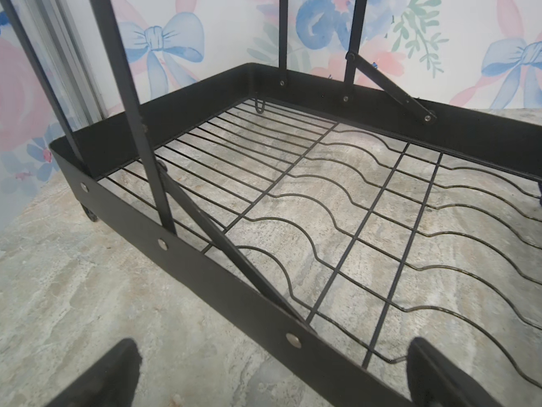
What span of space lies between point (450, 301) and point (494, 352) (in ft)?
0.114

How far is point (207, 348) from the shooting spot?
18.6cm

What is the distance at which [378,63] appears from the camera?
16.46 inches

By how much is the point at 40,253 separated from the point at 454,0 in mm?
561

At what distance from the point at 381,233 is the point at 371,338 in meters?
0.086

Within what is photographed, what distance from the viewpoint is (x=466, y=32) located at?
393 mm

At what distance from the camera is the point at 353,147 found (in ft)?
1.134

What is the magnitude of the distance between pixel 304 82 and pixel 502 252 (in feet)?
0.898

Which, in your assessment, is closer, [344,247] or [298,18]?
[344,247]

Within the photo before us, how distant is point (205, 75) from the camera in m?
0.426

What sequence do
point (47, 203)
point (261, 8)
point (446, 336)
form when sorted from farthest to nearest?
point (261, 8) > point (47, 203) > point (446, 336)

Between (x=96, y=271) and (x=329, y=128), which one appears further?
(x=329, y=128)

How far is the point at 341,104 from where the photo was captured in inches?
13.89

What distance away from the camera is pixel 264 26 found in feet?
1.273

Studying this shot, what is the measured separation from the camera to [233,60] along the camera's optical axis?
41.4cm

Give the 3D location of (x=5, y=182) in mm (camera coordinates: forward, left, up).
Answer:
(317, 304, 23)

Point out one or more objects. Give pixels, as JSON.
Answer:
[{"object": "black wire dish rack", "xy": [375, 214]}]

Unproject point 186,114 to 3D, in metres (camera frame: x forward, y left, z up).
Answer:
(0.331, 0.102, 0.101)
